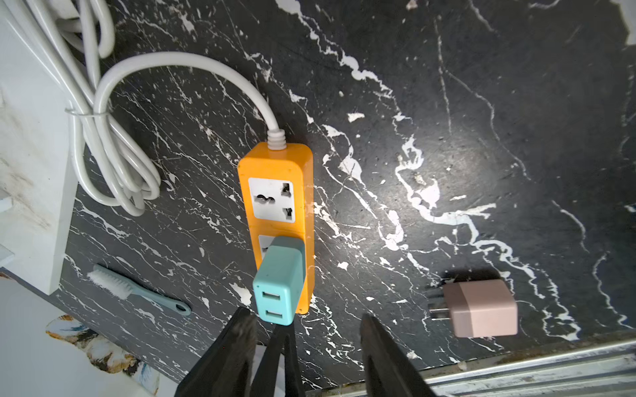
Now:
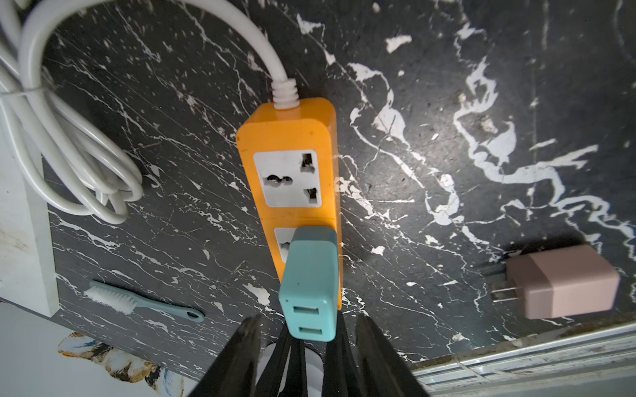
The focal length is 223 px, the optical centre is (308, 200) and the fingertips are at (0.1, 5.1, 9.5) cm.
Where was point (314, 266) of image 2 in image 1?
[281, 263]
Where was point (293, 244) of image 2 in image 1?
[270, 248]
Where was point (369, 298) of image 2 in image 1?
[335, 308]
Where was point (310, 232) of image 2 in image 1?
[284, 241]
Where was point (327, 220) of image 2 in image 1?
[298, 233]
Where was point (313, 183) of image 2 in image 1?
[290, 204]
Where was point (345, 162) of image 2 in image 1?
[318, 192]
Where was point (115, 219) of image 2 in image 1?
[136, 212]
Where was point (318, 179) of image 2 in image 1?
[293, 202]
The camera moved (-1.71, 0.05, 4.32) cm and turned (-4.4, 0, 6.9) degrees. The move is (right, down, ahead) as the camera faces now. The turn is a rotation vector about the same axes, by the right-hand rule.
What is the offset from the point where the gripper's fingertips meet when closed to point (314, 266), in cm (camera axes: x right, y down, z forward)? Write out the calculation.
Same point in image 1: (281, 263)
Lens distortion: small
With the camera's turn undone = (281, 263) rotated by (4.4, 0, -6.9) degrees = (288, 248)
Disparity in x = 288 - 314 = -26 px
Pixels from centre = 288 - 308 = -20 px
Depth = (focal length · move right - pixels from centre · move ahead) / disparity = (223 · (-1.71) - (-20) · 4.32) / (-26) = (-381.33 - (-86.4)) / (-26) = -294.93 / (-26) = 11.3 cm
Right of the camera ≈ 0.3 cm
Down from the camera ≈ 3.1 cm
Offset = (right, down, depth) - fingertips = (0.3, 3.1, 11.3) - (0.1, 5.1, 9.5) = (0.2, -2.0, 1.8) cm
Between the fingers? no
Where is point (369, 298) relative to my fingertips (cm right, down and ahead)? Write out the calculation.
Same point in image 1: (335, 308)
Lens distortion: small
With the camera's turn undone = (335, 308) rotated by (4.4, 0, -6.9) degrees = (345, 284)
Disparity in x = 345 - 369 = -24 px
Pixels from centre = 345 - 308 = 37 px
Depth = (focal length · move right - pixels from centre · move ahead) / disparity = (223 · (-1.71) - 37 · 4.32) / (-24) = (-381.33 - 159.84) / (-24) = -541.17 / (-24) = 22.5 cm
Right of the camera ≈ 6.1 cm
Down from the camera ≈ 9.2 cm
Offset = (right, down, depth) - fingertips = (6.1, 9.2, 22.5) - (0.1, 5.1, 9.5) = (6.0, 4.1, 13.0) cm
Between the fingers? no
